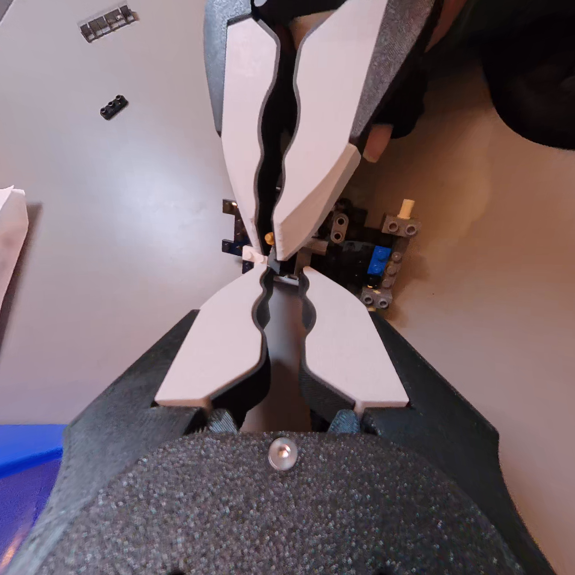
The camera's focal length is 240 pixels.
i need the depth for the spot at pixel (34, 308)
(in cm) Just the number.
16.8
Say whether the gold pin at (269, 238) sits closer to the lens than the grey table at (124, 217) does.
yep
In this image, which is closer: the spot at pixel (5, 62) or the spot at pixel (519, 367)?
spot at pixel (519, 367)
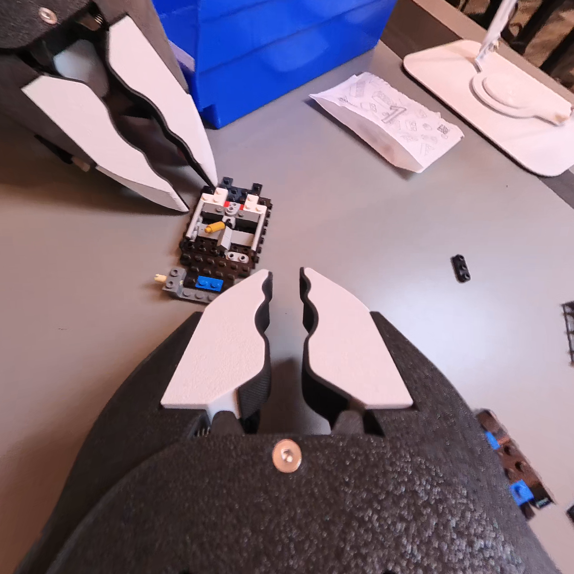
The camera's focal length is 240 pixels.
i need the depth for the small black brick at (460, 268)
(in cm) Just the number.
18.8
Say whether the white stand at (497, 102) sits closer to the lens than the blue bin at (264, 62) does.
nope
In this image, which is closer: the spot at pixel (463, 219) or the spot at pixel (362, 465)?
spot at pixel (362, 465)
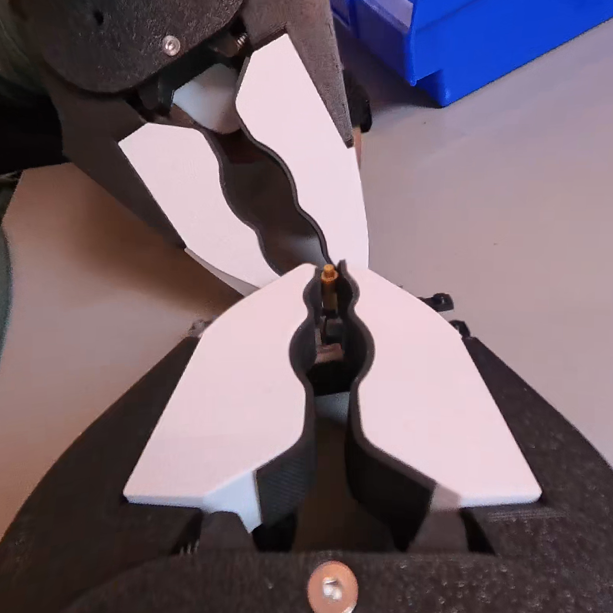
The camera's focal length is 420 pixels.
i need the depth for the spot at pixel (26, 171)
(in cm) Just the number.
31.9
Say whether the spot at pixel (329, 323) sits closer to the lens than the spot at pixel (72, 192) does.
yep
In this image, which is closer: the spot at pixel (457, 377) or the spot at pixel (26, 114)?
spot at pixel (457, 377)
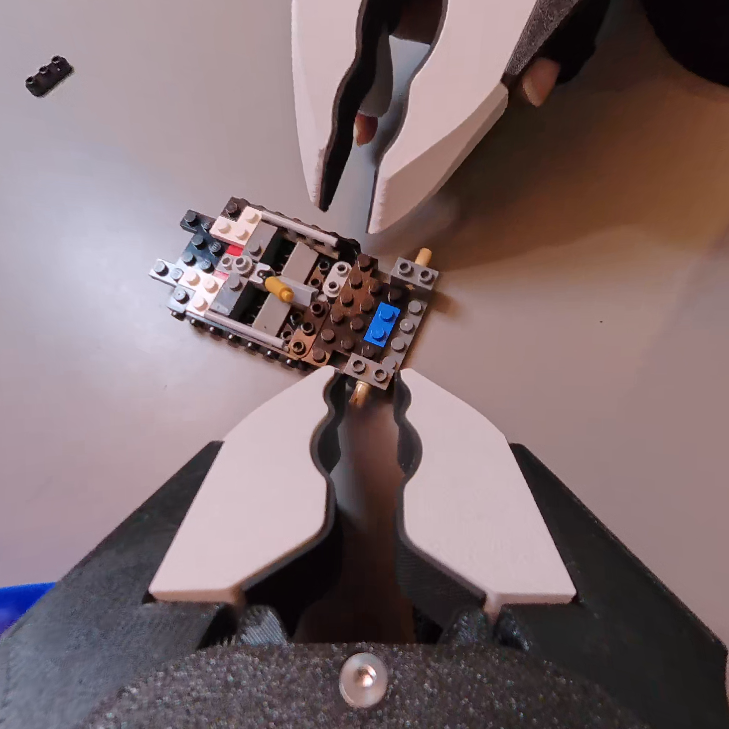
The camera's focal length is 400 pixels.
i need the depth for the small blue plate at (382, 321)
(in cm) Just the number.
15.0
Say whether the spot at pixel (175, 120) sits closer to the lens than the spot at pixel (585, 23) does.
nope
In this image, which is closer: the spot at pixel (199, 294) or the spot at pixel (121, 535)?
spot at pixel (121, 535)
